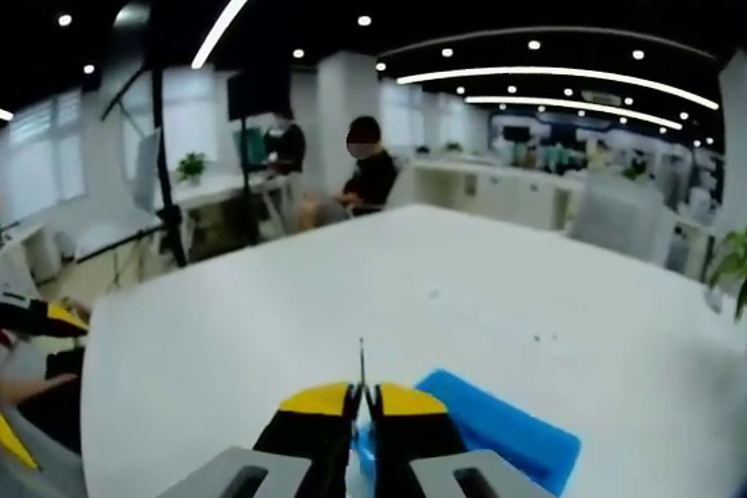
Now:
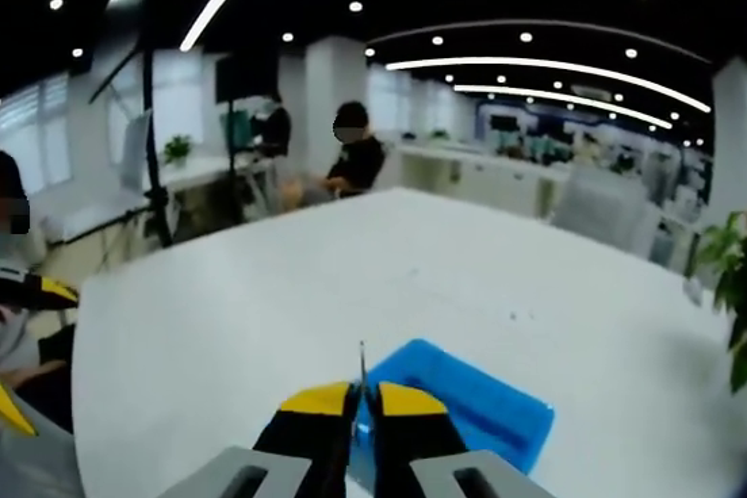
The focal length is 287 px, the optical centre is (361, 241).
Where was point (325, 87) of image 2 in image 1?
[337, 102]
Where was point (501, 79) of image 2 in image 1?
[511, 89]
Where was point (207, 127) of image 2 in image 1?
[221, 145]
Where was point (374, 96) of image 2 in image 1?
[386, 111]
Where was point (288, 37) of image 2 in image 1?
[299, 53]
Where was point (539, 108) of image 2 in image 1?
[550, 117]
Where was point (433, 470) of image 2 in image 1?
on the gripper
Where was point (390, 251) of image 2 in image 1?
[408, 271]
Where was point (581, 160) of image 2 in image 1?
[594, 167]
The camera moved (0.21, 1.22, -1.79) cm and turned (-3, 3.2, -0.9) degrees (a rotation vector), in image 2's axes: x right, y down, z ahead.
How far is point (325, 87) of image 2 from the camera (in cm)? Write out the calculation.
Match in image 1: (337, 102)
Lens distortion: too large to triangulate
Estimated depth ≈ 327.5 cm
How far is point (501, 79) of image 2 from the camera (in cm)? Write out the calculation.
Match in image 1: (511, 89)
Lens distortion: too large to triangulate
Estimated depth ≈ 431.6 cm
